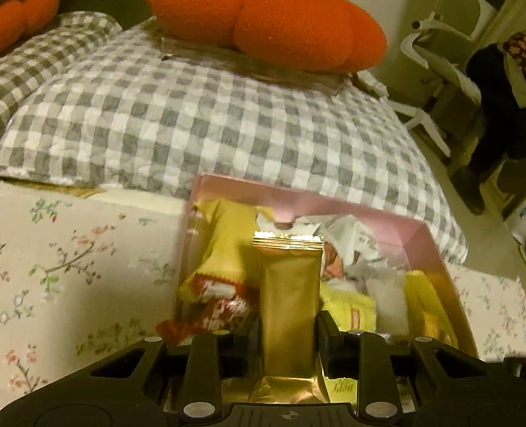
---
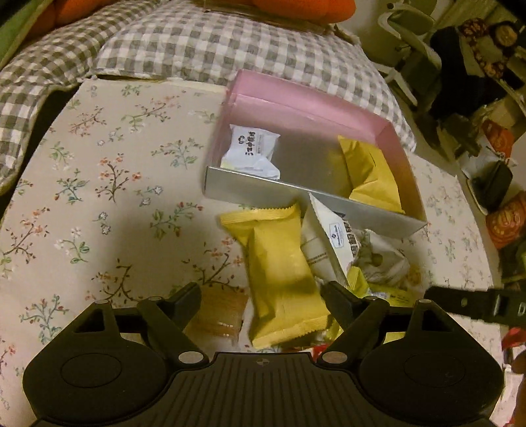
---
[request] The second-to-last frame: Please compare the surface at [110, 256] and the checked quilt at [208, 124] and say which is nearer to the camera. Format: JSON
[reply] {"result": "surface at [110, 256]"}
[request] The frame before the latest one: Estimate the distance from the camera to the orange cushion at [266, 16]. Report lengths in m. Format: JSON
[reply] {"result_m": 0.285}
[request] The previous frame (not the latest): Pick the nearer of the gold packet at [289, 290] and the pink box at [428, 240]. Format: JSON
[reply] {"result": "gold packet"}
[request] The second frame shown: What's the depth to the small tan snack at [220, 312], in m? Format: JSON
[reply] {"result_m": 0.186}
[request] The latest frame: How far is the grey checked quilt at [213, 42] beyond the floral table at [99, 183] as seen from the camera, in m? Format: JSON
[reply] {"result_m": 0.075}
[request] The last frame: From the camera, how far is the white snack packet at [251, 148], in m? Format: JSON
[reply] {"result_m": 0.244}
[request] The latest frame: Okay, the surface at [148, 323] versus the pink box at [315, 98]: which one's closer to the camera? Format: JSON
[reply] {"result": "surface at [148, 323]"}
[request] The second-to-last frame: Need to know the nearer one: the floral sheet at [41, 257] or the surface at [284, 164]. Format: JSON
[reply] {"result": "floral sheet at [41, 257]"}
